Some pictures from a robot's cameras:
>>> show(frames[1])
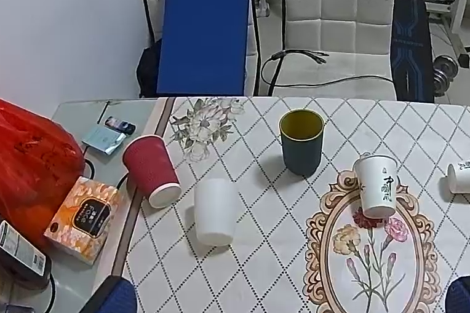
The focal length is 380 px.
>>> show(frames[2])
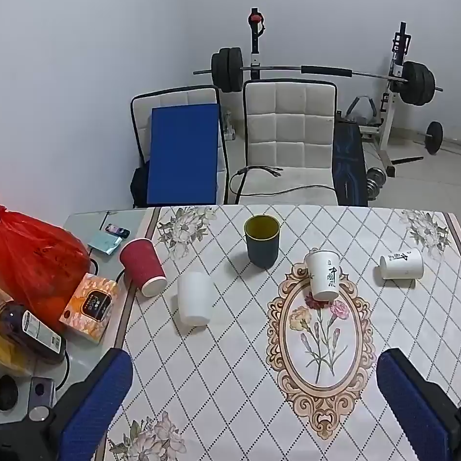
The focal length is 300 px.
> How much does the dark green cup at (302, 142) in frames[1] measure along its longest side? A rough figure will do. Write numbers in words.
Eleven centimetres.
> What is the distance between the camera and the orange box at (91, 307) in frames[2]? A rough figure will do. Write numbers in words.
Fifty-six centimetres.
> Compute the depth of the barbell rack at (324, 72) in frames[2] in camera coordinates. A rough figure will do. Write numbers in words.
One hundred fifty-nine centimetres.
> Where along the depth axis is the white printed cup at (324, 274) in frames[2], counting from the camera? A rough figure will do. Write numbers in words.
Fifty-seven centimetres.
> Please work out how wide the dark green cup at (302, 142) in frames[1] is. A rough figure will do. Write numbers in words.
Seven centimetres.
